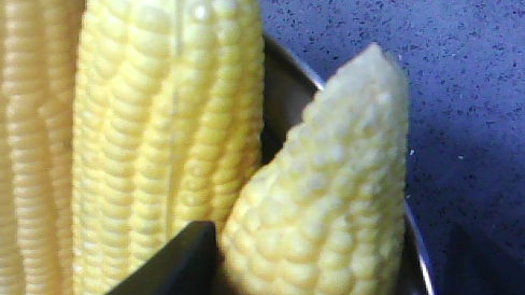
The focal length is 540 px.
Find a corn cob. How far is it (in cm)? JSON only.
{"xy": [312, 235], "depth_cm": 10.3}
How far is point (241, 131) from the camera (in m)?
0.122
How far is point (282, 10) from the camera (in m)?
0.303
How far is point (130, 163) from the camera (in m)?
0.117
